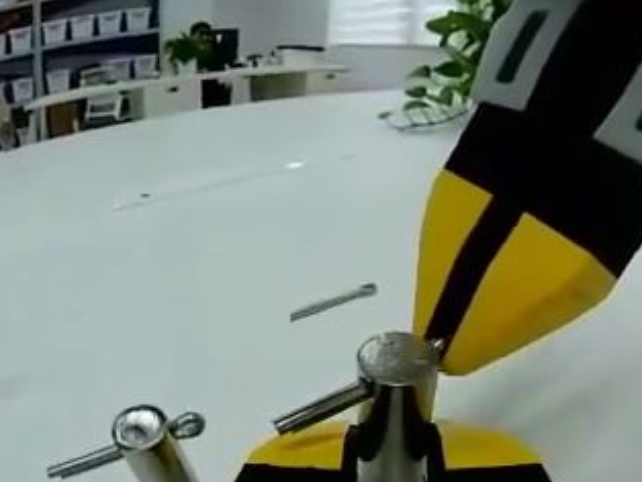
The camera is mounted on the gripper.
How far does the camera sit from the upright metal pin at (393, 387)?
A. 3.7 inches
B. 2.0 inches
A
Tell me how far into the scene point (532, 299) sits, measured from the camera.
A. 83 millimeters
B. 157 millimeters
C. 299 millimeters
A
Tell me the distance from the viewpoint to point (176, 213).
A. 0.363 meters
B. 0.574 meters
A
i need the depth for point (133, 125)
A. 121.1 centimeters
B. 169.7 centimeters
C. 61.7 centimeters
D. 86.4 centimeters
D
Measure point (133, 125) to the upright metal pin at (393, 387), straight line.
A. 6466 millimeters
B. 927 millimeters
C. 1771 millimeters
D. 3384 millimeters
B
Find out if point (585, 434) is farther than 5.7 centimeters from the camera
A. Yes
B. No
A
